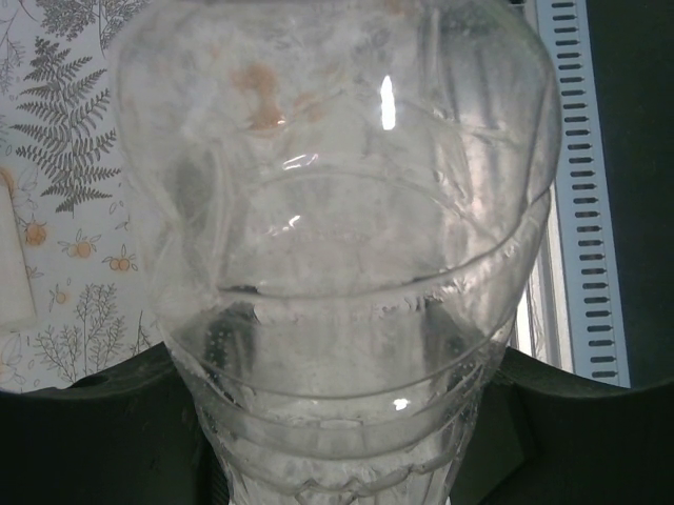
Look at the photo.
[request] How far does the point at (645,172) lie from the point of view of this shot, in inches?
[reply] 12.7 in
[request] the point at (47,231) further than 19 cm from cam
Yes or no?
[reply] yes
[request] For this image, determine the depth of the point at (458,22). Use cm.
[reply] 32.4 cm
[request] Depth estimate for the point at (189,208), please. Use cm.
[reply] 35.0 cm
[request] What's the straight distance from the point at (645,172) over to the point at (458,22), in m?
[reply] 0.189 m
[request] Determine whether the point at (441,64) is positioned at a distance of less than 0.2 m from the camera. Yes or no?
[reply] no
